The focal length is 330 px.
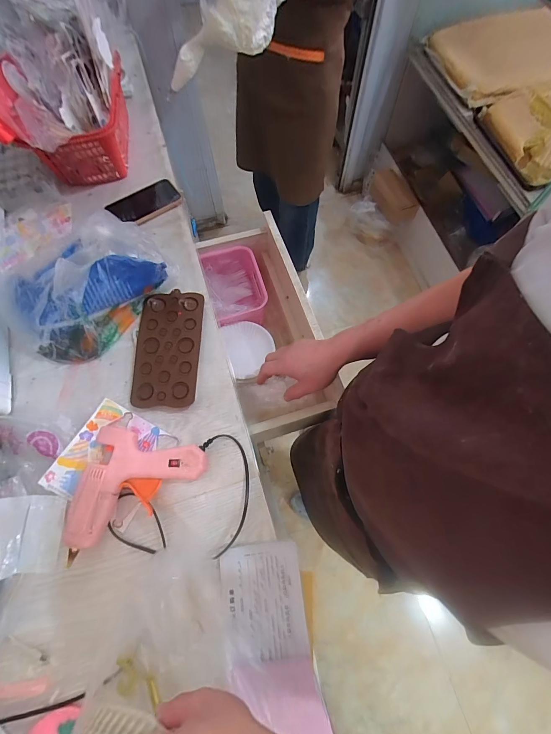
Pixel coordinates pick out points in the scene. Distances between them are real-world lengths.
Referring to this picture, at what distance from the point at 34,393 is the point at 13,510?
0.600ft

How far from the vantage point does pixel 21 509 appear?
0.444 meters

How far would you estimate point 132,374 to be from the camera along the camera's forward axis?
0.543 m

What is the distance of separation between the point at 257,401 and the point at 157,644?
1.184 feet

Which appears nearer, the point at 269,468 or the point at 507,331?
the point at 507,331

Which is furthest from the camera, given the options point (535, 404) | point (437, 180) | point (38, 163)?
point (437, 180)

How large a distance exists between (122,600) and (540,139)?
62.96 inches

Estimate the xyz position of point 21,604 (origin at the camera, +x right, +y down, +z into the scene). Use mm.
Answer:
(-334, 312, 429)

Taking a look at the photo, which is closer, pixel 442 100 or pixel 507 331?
pixel 507 331

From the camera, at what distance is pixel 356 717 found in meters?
1.115

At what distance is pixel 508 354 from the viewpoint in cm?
22.5

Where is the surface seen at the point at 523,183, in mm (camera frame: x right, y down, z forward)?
(769, -571, 1011)

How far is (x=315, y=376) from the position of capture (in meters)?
0.494

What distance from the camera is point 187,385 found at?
51.6cm

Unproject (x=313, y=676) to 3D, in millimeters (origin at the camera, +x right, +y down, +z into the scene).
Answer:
(45, 365, 383)

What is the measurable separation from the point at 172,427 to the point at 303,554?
1007 mm

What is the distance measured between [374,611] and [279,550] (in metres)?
1.067

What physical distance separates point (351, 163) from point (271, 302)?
1329 millimetres

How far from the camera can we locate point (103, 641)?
0.412m

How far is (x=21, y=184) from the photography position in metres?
0.660

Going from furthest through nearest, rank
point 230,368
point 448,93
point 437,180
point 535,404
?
point 437,180 → point 448,93 → point 230,368 → point 535,404

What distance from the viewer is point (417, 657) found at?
114.1 cm

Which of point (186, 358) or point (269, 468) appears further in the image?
point (269, 468)
